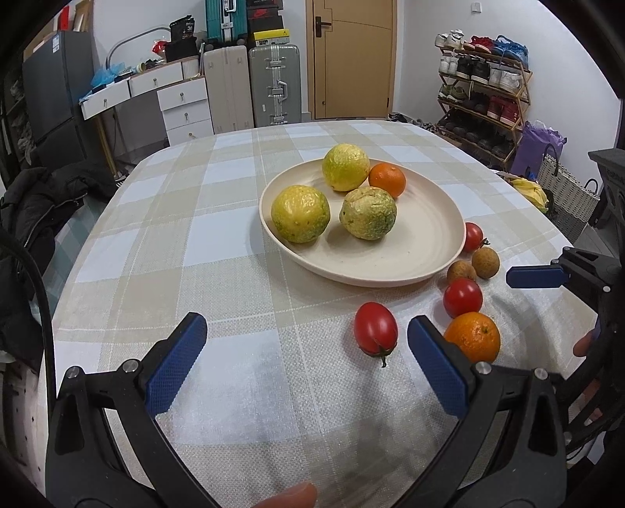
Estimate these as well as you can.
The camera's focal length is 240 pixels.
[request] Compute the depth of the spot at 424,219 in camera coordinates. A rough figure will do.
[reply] That's 27 cm.
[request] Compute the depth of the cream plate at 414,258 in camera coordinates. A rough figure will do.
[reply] That's 23 cm.
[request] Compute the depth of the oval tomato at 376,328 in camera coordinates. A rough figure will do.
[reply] That's 15 cm.
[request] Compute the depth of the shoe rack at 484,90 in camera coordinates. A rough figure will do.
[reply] That's 123 cm.
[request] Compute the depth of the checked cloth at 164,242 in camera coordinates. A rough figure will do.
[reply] That's 26 cm.
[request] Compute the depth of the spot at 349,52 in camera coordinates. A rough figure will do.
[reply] That's 196 cm.
